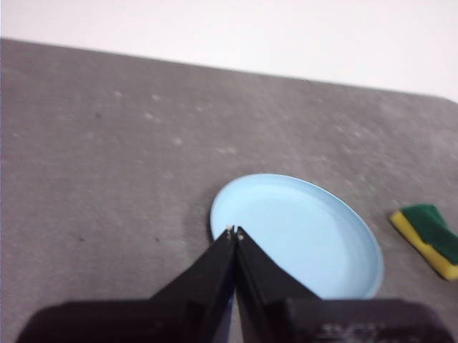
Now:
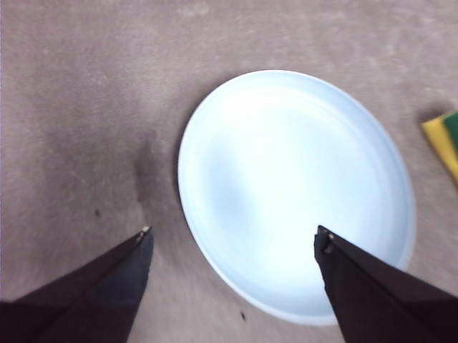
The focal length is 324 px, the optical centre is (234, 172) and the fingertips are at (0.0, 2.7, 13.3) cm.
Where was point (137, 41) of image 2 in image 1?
[192, 161]
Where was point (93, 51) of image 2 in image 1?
[166, 163]
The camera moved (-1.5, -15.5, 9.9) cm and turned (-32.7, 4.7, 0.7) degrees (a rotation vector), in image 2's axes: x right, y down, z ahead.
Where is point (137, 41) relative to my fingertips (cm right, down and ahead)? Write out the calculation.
Same point in image 1: (192, 161)
Lens distortion: small
Without the rotation = (192, 161) rotated by (32.7, -4.7, -0.7) degrees = (150, -53)
Parallax in y = -53 - 41 = -94 px
Pixels from centre = -53 - 172 = -225 px
Depth = (focal length · move down - pixels from centre · move ahead) / parallax = (324 · (-15.5) - (-225) · 9.9) / (-94) = (-5022 - (-2227.5)) / (-94) = -2794.5 / (-94) = 29.7 cm
Right of the camera = (x - centre x) · depth / focal length = (137 - 234) · 29.7 / 324 = -8.9 cm
Down from the camera = (y - centre y) · depth / focal length = (41 - 172) · 29.7 / 324 = -12.0 cm
Offset = (right, down, depth) - fingertips = (-8.9, -12.0, 29.7) - (0.0, 2.7, 13.3) = (-8.9, -14.7, 16.4) cm
Between the fingers? no
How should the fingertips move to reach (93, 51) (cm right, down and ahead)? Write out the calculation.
Same point in image 1: (166, 163)
Lens distortion: small
Without the rotation = (166, 163) rotated by (32.7, -4.7, -0.7) degrees = (118, -51)
Parallax in y = -51 - 51 = -102 px
Pixels from centre = -51 - 172 = -223 px
Depth = (focal length · move down - pixels from centre · move ahead) / parallax = (324 · (-15.5) - (-223) · 9.9) / (-102) = (-5022 - (-2207.7)) / (-102) = -2814.3 / (-102) = 27.6 cm
Right of the camera = (x - centre x) · depth / focal length = (93 - 234) · 27.6 / 324 = -12.0 cm
Down from the camera = (y - centre y) · depth / focal length = (51 - 172) · 27.6 / 324 = -10.3 cm
Offset = (right, down, depth) - fingertips = (-12.0, -10.3, 27.6) - (0.0, 2.7, 13.3) = (-12.0, -13.0, 14.3) cm
Between the fingers? no
